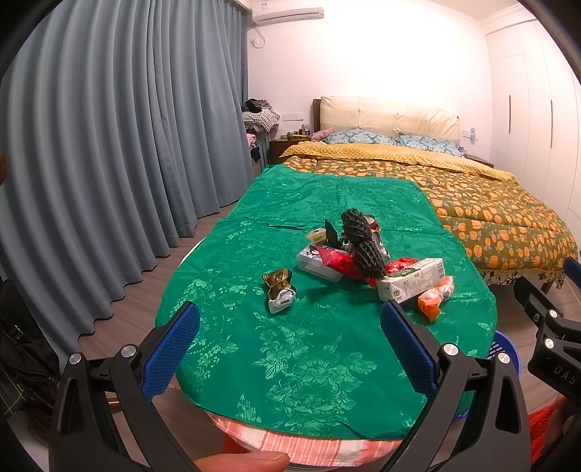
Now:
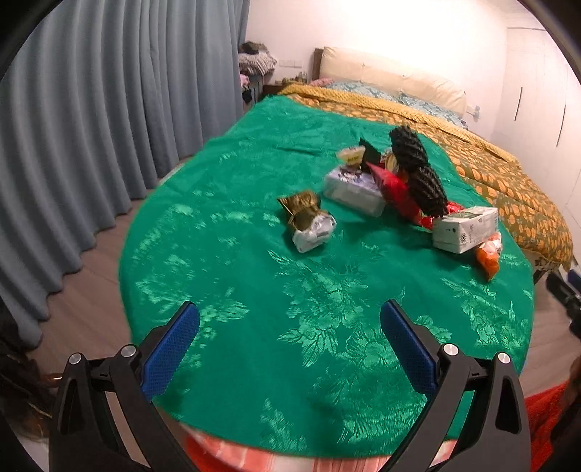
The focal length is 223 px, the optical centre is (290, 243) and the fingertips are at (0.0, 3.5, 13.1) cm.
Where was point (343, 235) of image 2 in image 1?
[305, 299]
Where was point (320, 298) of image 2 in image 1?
[281, 341]
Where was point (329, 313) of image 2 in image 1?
[285, 350]
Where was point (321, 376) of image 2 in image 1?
[275, 385]
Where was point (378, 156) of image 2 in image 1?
[335, 234]
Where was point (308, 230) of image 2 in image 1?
[276, 299]
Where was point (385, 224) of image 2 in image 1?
[341, 287]
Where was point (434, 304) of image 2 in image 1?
[365, 345]
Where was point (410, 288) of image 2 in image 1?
[347, 334]
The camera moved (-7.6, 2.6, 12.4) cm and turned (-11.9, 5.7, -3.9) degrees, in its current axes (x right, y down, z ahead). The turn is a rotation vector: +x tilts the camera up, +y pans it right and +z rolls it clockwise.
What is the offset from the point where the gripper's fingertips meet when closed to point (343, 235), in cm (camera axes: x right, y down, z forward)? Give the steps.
Same point in image 1: (305, 299)
Lens distortion: small
With the camera's turn undone = (305, 299) rotated by (11.9, -5.7, 3.9) degrees = (280, 252)
Disparity in x = 280 - 343 = -63 px
Pixels from centre = 280 - 290 = -10 px
Depth = (focal length × move right - pixels from centre × move ahead) / disparity = (223 × (-7.6) - (-10) × 12.4) / (-63) = (-1694.8 - (-124)) / (-63) = -1570.8 / (-63) = 24.9 cm
Right of the camera ≈ 6.1 cm
Down from the camera ≈ -0.9 cm
Offset = (right, down, depth) - fingertips = (6.1, -0.9, 24.9) - (0.0, 3.5, 13.1) = (6.1, -4.4, 11.8) cm
If I closed now, would that point be between the fingertips? no
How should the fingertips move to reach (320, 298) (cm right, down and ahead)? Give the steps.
Same point in image 1: (281, 341)
Lens distortion: small
With the camera's turn undone = (281, 341) rotated by (11.9, -5.7, 3.9) degrees = (255, 289)
Disparity in x = 255 - 320 = -65 px
Pixels from centre = 255 - 290 = -35 px
Depth = (focal length × move right - pixels from centre × move ahead) / disparity = (223 × (-7.6) - (-35) × 12.4) / (-65) = (-1694.8 - (-434)) / (-65) = -1260.8 / (-65) = 19.4 cm
Right of the camera ≈ 2.7 cm
Down from the camera ≈ 5.0 cm
Offset = (right, down, depth) - fingertips = (2.7, 5.0, 19.4) - (0.0, 3.5, 13.1) = (2.7, 1.5, 6.3) cm
If I closed now, would that point be between the fingertips? no
